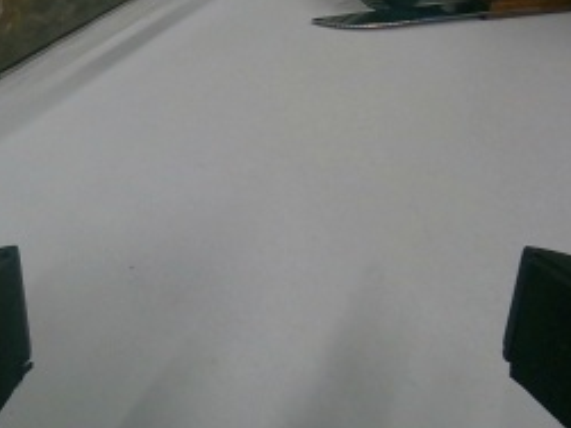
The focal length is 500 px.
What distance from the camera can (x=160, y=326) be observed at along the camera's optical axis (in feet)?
0.45

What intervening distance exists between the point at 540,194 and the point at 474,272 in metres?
0.06

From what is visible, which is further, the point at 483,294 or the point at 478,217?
the point at 478,217

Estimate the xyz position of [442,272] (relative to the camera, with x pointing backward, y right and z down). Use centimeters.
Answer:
(-17.4, 5.2, 2.0)

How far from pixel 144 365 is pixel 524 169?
176 millimetres

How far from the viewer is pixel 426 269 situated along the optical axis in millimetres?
174

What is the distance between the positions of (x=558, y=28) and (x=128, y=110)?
0.871 ft

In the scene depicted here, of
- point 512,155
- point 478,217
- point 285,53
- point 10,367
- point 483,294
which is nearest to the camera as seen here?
point 10,367

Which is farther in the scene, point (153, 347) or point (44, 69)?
point (44, 69)

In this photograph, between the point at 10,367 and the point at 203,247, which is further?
the point at 203,247

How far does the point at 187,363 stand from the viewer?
13.3cm

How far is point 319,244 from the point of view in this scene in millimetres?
171

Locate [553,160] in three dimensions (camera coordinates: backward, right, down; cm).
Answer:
(-22.9, 11.4, -2.3)

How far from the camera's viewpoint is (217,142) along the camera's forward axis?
7.69 inches

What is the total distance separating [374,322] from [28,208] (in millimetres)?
118

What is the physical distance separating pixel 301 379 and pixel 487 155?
0.14 meters

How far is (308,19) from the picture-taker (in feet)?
0.91

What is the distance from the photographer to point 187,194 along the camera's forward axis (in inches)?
6.85

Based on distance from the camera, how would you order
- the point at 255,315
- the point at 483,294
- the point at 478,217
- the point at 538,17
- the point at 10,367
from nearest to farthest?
1. the point at 10,367
2. the point at 255,315
3. the point at 483,294
4. the point at 478,217
5. the point at 538,17

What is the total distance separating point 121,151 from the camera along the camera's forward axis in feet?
0.59

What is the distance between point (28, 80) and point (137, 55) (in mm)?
51

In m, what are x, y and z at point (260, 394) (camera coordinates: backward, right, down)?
(-0.131, -0.007, 0.049)

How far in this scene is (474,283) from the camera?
0.570ft
